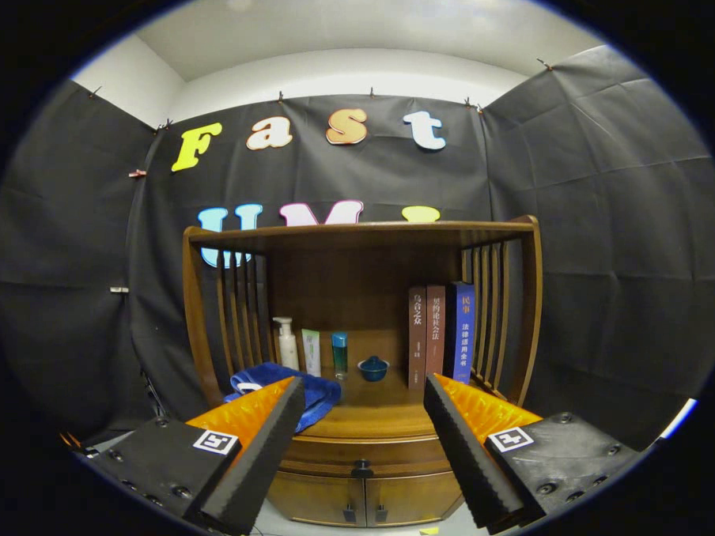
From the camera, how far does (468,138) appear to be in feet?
3.85

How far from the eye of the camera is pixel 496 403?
9.1cm

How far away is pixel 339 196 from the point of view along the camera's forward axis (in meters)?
1.09

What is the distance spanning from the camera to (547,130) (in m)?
0.75

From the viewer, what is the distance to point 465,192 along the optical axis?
1.13 m

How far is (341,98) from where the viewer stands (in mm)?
1162

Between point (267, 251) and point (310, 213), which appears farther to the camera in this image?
point (310, 213)

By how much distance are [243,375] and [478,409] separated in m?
0.47

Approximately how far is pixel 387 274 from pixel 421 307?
0.19m

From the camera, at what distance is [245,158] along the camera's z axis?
108.5 centimetres

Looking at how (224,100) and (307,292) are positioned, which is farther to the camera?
(224,100)

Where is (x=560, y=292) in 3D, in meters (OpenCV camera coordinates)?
(0.729, 0.094, 0.719)

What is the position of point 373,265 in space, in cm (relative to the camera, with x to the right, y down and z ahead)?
(4.3, -0.9, 68.6)

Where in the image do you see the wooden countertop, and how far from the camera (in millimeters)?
[370,410], 427 millimeters

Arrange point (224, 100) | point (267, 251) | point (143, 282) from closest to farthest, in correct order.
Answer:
point (267, 251) < point (143, 282) < point (224, 100)

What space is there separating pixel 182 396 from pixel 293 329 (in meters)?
0.94

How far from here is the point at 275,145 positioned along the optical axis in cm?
110.9

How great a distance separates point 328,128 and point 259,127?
1.236 ft
